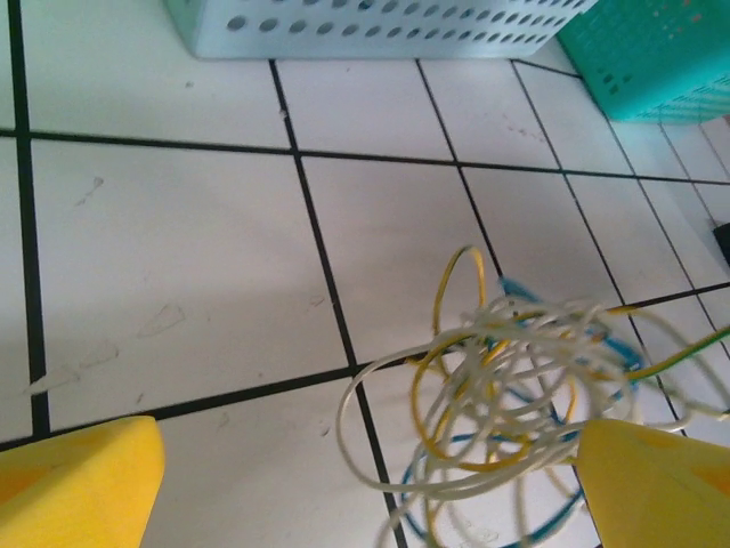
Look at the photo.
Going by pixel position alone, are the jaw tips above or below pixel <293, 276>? The jaw tips appear below pixel <293, 276> in the image.
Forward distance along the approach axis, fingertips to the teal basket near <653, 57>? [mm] I'd say 297 millimeters.
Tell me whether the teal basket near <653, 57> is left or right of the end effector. The teal basket near <653, 57>? right.
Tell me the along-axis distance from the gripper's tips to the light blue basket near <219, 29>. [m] Estimated 0.138 meters.
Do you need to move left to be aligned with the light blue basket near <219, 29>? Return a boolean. true
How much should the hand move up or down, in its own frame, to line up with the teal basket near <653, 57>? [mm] The TCP, moving up or down in the gripper's frame to center on the teal basket near <653, 57>, needs to go 70 millimeters up.
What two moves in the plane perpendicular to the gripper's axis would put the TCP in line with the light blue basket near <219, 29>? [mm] The gripper should go 60 millimeters to the left and 81 millimeters up.
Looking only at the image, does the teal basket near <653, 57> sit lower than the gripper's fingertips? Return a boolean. False.
